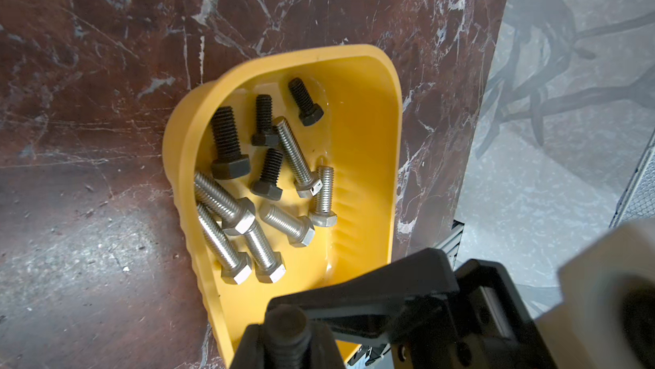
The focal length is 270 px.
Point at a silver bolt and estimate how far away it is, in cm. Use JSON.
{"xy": [307, 179], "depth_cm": 22.2}
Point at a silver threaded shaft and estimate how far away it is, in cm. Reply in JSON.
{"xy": [323, 200], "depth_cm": 24.3}
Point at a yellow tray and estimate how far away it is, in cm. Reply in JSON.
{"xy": [349, 73], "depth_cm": 18.7}
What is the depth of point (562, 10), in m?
0.449
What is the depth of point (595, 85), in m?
0.437
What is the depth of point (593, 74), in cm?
43.8
